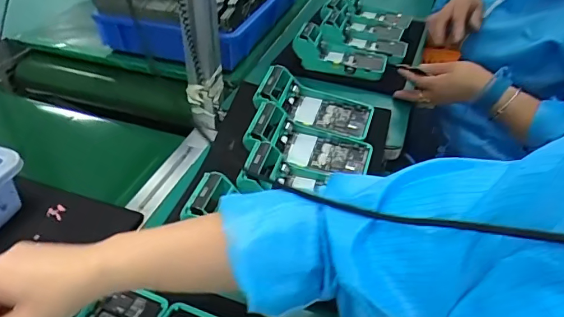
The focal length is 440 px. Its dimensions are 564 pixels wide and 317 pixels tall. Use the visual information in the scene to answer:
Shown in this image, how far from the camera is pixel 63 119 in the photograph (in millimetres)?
879

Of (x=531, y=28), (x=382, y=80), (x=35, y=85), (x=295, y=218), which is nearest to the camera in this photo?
(x=295, y=218)

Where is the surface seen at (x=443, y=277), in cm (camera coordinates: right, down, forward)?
(10.7, 7.9, 29.4)

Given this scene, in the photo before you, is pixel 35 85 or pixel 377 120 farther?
pixel 35 85

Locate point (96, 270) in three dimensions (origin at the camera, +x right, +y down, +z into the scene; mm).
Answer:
(-146, 88, 350)

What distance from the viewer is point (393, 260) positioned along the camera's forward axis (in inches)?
12.74

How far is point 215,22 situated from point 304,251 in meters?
0.429

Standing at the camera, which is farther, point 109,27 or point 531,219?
point 109,27

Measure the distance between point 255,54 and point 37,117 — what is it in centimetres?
44.8

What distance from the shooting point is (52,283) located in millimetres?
345

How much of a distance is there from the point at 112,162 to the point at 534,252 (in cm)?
88.0

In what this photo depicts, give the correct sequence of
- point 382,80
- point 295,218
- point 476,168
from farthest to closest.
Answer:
point 382,80
point 295,218
point 476,168

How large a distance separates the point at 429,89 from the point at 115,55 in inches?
21.51

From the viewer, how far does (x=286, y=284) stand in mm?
352

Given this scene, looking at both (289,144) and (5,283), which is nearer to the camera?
(5,283)

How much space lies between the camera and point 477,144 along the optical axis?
754 mm

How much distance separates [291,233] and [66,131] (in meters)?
0.707

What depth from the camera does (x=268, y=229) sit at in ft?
1.167

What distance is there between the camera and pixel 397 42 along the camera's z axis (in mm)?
802

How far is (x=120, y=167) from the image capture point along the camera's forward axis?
968mm

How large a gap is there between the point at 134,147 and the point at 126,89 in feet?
0.572

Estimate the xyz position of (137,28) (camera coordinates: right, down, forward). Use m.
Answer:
(-0.245, -0.221, 0.751)

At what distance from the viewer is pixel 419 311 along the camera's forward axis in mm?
317
